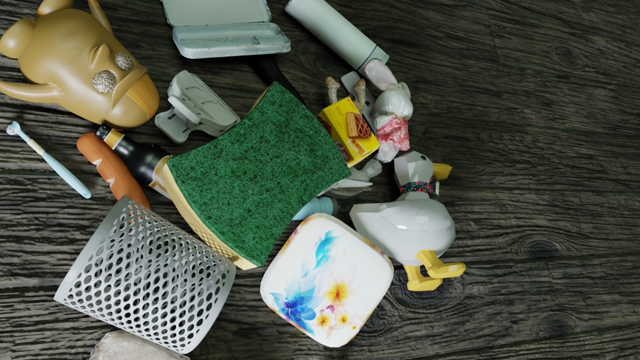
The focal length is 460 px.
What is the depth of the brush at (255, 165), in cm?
71.1
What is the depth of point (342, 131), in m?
0.79
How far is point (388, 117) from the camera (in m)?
0.87
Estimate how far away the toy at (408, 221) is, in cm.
84.9
